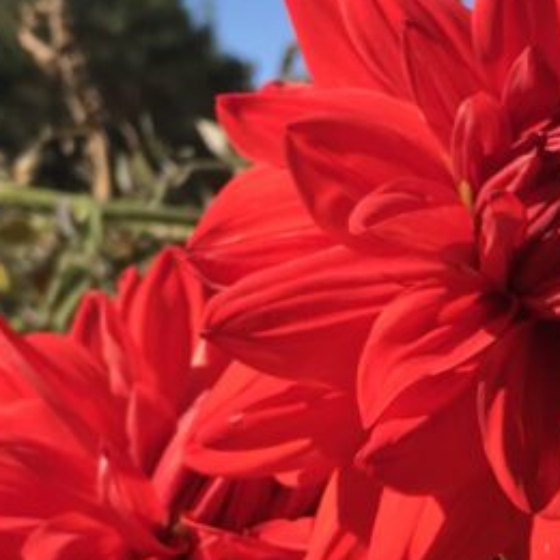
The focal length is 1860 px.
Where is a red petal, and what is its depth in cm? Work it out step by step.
Position in the image: (302, 315)
Edges: (210, 337), (397, 291)
Size in the image = √((397 - 210)² + (337 - 291)²) = 193 px
Physical size ≈ 4.7 cm
Depth = focal length · physical size / size in the image = 1860 · 4.7 / 193 = 45.3 cm
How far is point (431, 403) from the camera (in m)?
0.452
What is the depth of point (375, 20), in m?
0.472
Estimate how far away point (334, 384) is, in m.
0.459
